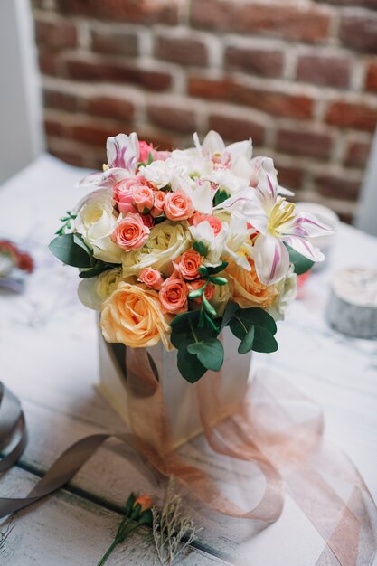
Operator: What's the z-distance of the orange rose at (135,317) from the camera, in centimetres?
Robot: About 77.6 centimetres.
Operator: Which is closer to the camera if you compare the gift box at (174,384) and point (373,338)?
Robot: Should be the gift box at (174,384).
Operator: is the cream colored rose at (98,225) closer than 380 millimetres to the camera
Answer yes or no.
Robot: No.
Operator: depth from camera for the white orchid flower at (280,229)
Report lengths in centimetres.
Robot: Roughly 78.8 centimetres.
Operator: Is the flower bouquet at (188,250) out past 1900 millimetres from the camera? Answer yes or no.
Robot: No.
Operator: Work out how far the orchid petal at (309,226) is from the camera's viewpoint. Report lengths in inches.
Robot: About 31.3 inches from the camera.
